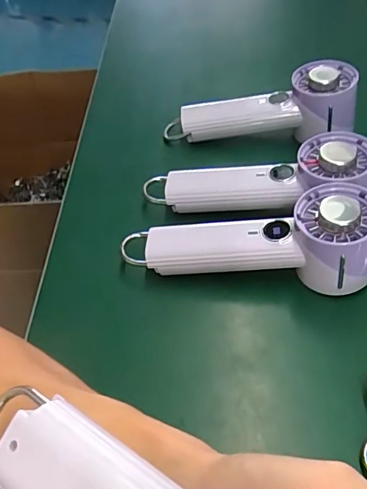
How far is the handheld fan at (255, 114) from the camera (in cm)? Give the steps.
Edges: (162, 135), (357, 88)
Real size ≈ 20.7 cm
Size in the image = √((357 - 162)² + (135 - 88)²) = 201 px
Focal length ≈ 440 px
Distance = focal length · real size / size in the image = 440 · 20.7 / 201 = 45.3 cm
